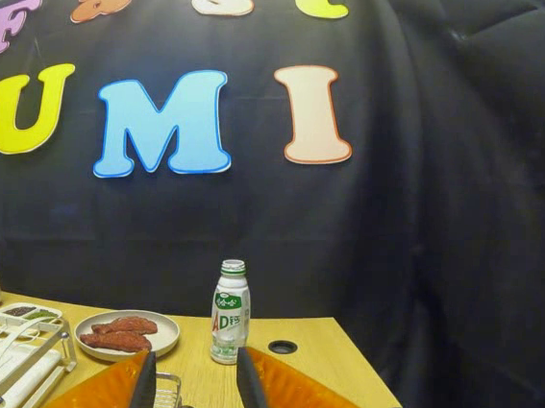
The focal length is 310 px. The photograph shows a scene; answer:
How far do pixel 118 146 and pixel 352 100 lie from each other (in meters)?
0.584

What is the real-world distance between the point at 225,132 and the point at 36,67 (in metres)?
0.642

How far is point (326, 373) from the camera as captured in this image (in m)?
0.413

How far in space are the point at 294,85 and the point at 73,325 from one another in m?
0.788

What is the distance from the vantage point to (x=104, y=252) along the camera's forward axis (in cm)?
65.1

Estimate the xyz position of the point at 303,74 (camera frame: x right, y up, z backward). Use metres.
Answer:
(0.093, 0.369, -0.727)

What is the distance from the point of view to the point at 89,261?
0.644 meters

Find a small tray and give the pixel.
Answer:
(30, 313)

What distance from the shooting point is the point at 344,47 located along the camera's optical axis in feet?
2.450

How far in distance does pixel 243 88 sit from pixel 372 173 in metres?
0.378

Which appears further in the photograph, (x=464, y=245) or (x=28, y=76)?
(x=28, y=76)

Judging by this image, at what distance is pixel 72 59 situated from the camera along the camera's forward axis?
673mm

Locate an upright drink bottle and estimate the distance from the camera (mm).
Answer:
[231,313], 432 mm

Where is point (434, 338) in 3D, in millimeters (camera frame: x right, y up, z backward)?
(413, -342, -617)

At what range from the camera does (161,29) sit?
70.5 cm

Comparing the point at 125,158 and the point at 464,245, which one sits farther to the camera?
the point at 125,158

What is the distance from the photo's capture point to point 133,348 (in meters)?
0.423

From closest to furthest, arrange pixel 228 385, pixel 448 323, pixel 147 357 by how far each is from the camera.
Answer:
1. pixel 147 357
2. pixel 228 385
3. pixel 448 323

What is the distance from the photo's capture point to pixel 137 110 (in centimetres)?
68.2
